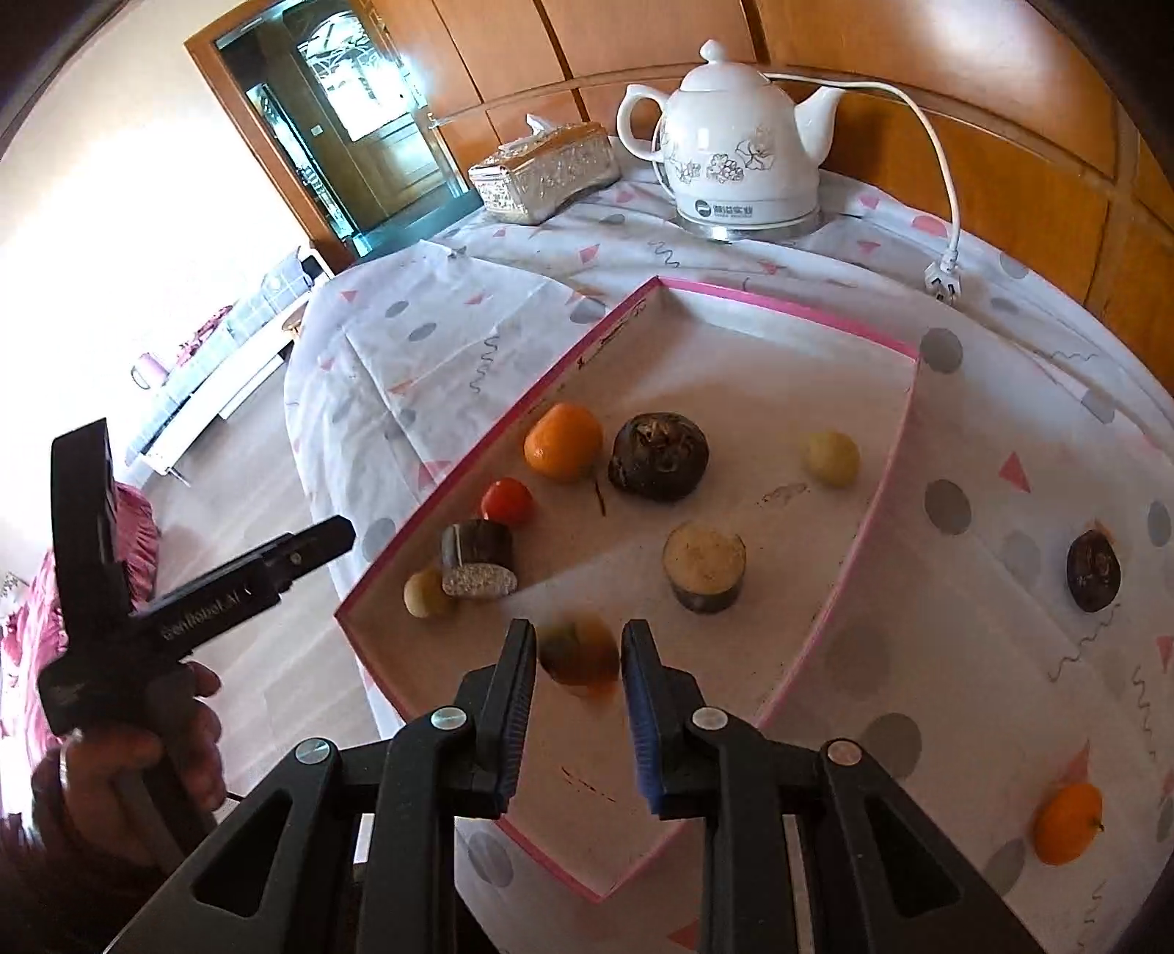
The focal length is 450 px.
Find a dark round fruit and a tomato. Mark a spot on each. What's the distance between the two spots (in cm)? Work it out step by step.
Dark round fruit: pixel (659, 456), depth ≈ 20.3 cm
Tomato: pixel (507, 501), depth ≈ 21.8 cm
Offset in the image plane ≈ 7.4 cm
Depth offset = 21.8 - 20.3 = 1.5 cm
Distance = √(offset in the image plane² + depth offset²) = √(7.4² + 1.5²) = 7.6 cm
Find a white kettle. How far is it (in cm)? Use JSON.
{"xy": [734, 140], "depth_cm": 25.6}
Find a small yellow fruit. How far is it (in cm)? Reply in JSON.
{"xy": [831, 457], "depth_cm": 18.1}
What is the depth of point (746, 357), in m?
0.252
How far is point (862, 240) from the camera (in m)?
0.293
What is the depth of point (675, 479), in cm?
20.1
